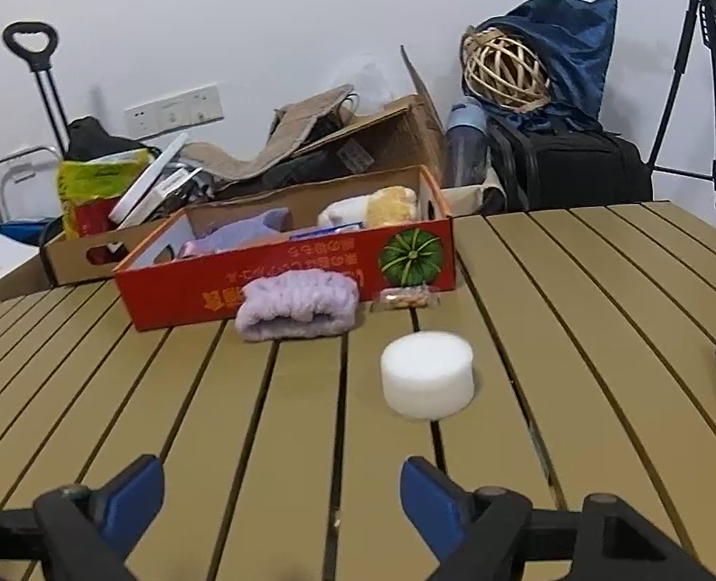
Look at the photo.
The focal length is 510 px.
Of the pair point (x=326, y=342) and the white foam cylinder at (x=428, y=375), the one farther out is point (x=326, y=342).
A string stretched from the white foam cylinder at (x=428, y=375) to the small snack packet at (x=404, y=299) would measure 6.0 inches.
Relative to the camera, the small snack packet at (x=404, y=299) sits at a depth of 17.7 inches.
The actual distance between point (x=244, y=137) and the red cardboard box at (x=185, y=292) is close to 32.6 inches.
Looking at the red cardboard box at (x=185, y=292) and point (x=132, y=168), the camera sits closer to the red cardboard box at (x=185, y=292).
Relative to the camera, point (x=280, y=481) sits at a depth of 11.0 inches.
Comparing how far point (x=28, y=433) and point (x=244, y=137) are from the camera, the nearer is point (x=28, y=433).
